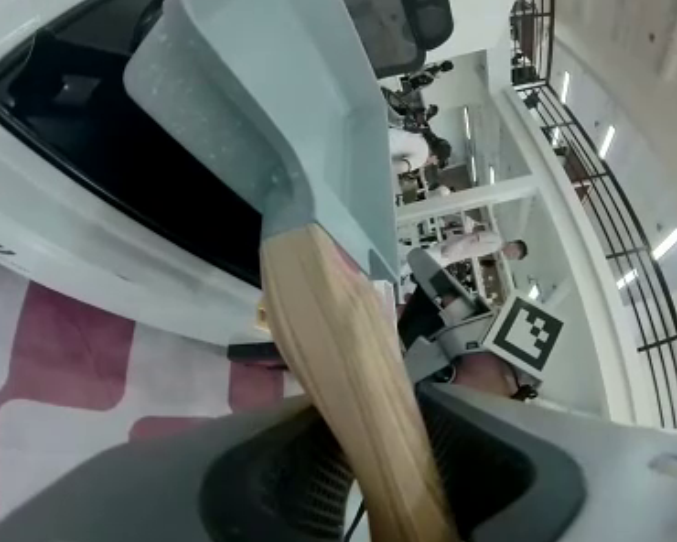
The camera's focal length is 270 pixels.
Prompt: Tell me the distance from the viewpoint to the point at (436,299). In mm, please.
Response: ~284 millimetres

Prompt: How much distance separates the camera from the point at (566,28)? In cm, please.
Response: ~412 centimetres

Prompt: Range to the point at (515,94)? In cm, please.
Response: ~405 centimetres

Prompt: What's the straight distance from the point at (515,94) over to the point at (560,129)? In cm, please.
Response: ~113 centimetres

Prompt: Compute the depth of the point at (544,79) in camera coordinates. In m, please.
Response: ~3.97 metres

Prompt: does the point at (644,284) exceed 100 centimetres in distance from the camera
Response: yes

